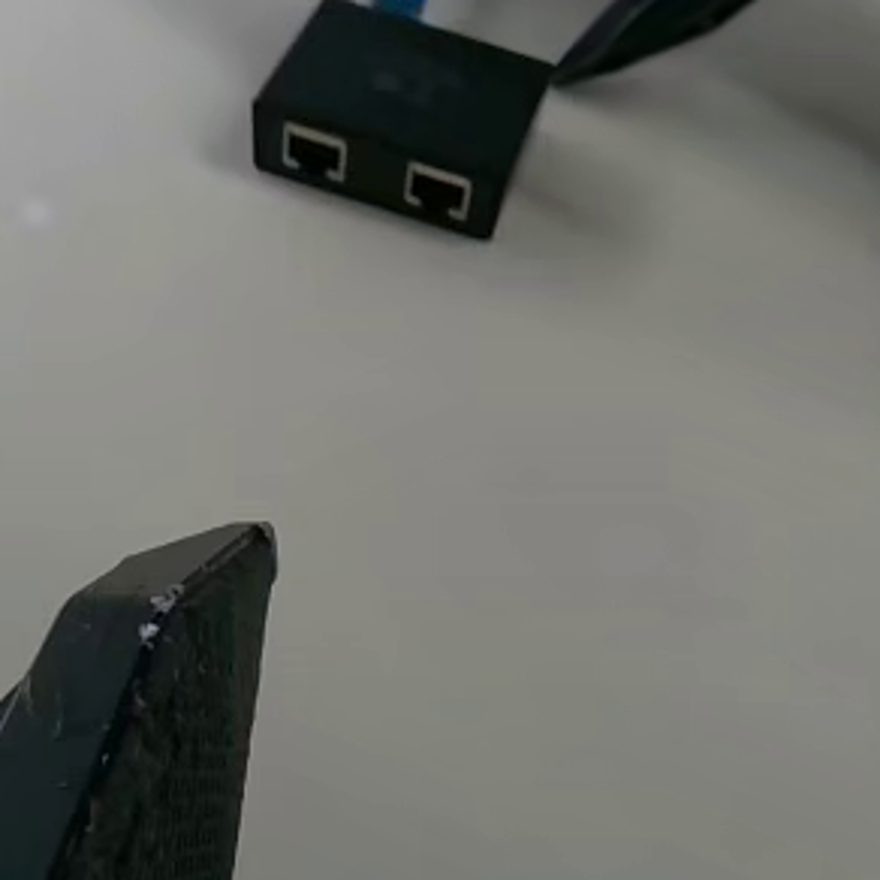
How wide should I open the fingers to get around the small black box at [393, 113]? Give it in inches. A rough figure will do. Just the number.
2
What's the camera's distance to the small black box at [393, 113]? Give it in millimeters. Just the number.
243
